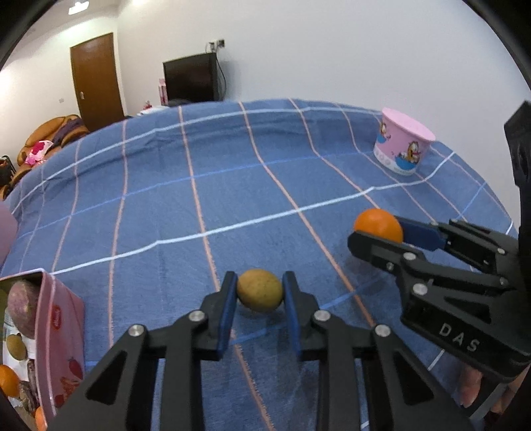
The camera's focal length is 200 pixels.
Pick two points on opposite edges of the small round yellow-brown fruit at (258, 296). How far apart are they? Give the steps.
Actual size ≈ 2.4 cm
Edges: (255, 311), (265, 270)
Size in the image = sqrt((265 - 255)^2 + (311 - 270)^2) = 42 px
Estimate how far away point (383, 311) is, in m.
0.12
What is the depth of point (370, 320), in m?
0.12
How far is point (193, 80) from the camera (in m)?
1.23
